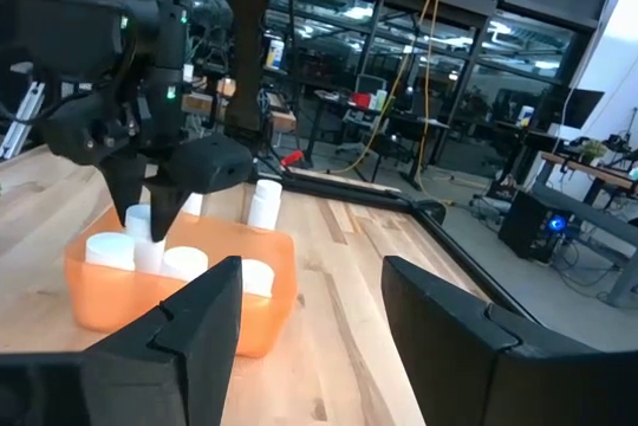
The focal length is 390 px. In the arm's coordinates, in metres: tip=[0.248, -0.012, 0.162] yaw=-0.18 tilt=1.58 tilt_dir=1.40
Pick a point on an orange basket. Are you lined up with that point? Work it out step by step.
Orange basket: at (115, 294)
Spot straight below the gripper: below the picture
Offset right in the picture ≈ -0.119 m
Offset up in the picture ≈ 0.157 m
Picture right, in the arm's axes = (cos(yaw), sin(yaw)) = (cos(-0.18), sin(-0.18)) = (0.984, -0.179)
Picture up, in the arm's axes = (-sin(yaw), cos(yaw)) = (0.179, 0.984)
Move = offset right × picture right + offset up × picture up = -0.119 × (0.984, -0.179) + 0.157 × (0.179, 0.984) = (-0.089, 0.176) m
Target = tip + move = (0.248, -0.012) + (-0.089, 0.176) = (0.159, 0.164) m
Length of the move = √((-0.089)² + 0.176²) = 0.197 m
Lined up (within 0.02 m)? 0.197 ≥ 0.02, so no
